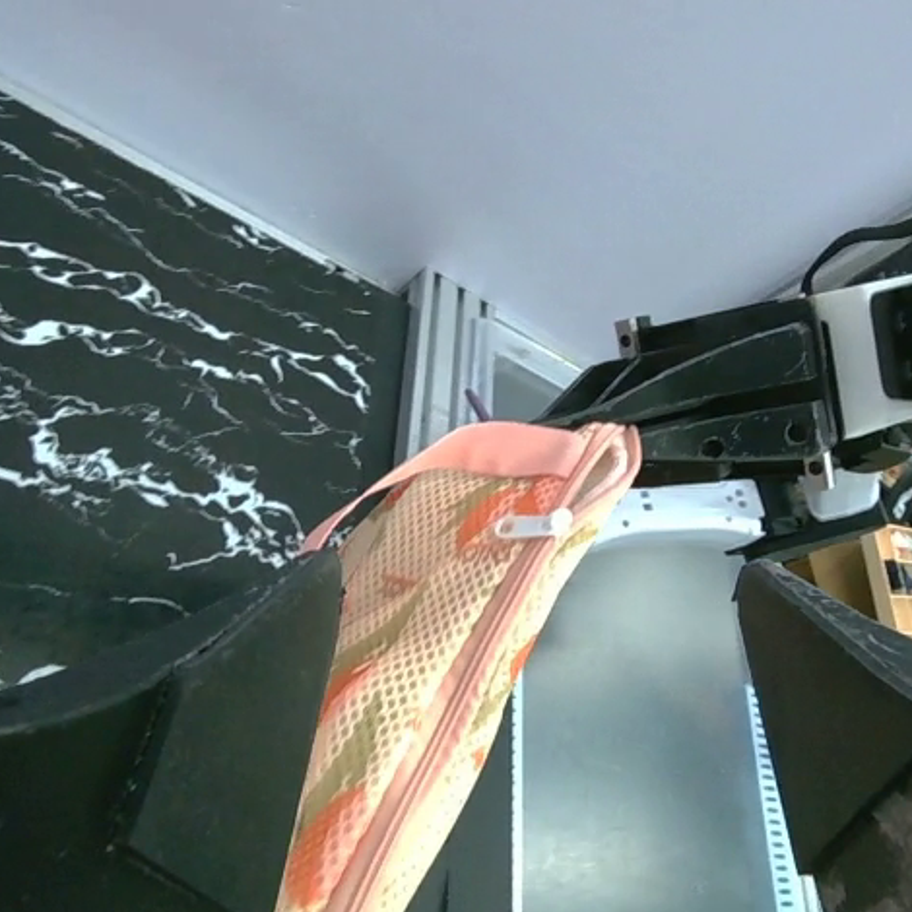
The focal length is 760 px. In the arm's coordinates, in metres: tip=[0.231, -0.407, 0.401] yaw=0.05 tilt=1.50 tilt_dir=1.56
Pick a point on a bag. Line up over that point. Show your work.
Bag: pixel (423, 682)
Spot straight below the gripper: (54, 824)
Gap right in the image ≈ 0.025 m
Gap up in the image ≈ 0.004 m
Image right, in the arm's axes = (cos(yaw), sin(yaw)) = (cos(0.05), sin(0.05)) = (0.999, 0.050)
Image up, in the arm's axes = (-sin(yaw), cos(yaw)) = (-0.050, 0.999)
Move = gap right × image right + gap up × image up = 0.025 × (0.999, 0.050) + 0.004 × (-0.050, 0.999) = (0.025, 0.005) m
New position = tip + move = (0.231, -0.407) + (0.025, 0.005) = (0.256, -0.402) m
Length of the move = √(0.025² + 0.005²) = 0.025 m
Already lined up (within 0.02 m)? 0.025 ≥ 0.02, so no
